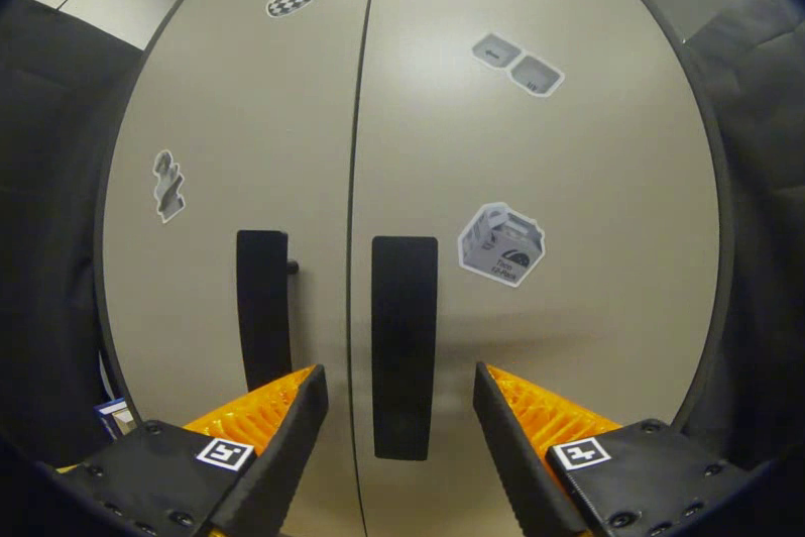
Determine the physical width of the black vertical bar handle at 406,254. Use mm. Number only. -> 31
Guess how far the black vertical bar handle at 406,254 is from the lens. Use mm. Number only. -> 149
